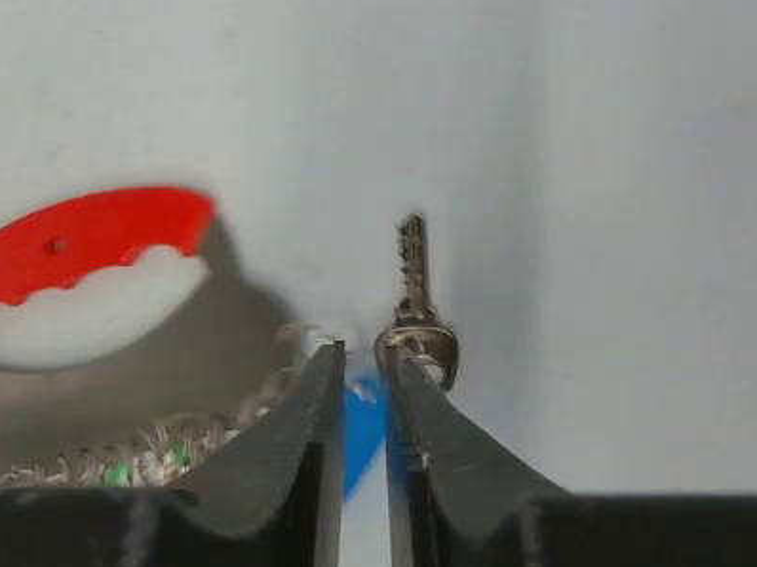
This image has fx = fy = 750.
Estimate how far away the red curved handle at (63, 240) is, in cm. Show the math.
Physical size ≈ 2.8 cm
Edges: (52, 207), (77, 282)
Size in the image = √((77 − 52)² + (282 − 207)²) = 79 px
Distance = focal length × physical size ÷ size in the image = 750 × 2.8 ÷ 79 = 26.6 cm
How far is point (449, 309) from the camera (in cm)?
22.3
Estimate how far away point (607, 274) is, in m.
0.211
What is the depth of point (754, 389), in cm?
20.1
